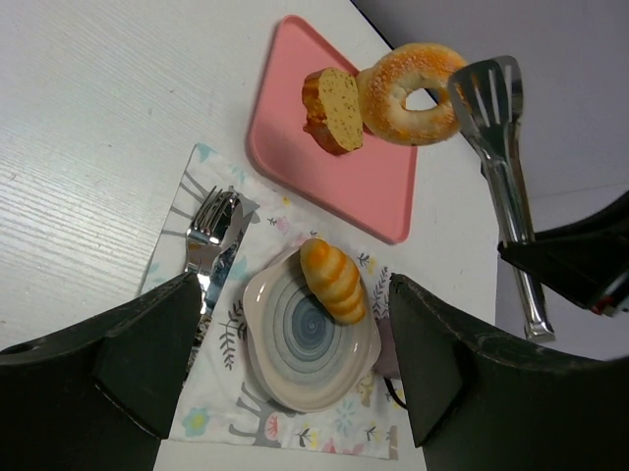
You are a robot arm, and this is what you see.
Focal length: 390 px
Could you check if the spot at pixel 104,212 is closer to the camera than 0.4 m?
Yes.
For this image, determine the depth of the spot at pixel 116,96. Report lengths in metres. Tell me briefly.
Roughly 0.335 m from the viewpoint.
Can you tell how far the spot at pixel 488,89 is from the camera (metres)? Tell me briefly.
Estimated at 0.286 m.
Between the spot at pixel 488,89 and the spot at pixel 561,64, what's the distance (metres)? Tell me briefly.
They're about 0.473 m apart.
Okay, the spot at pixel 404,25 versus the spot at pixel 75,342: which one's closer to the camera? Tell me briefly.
The spot at pixel 75,342 is the nearer one.
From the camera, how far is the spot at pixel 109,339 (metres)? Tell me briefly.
The camera is 0.081 m from the spot at pixel 109,339.
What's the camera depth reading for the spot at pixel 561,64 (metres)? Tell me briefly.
Around 0.624 m.
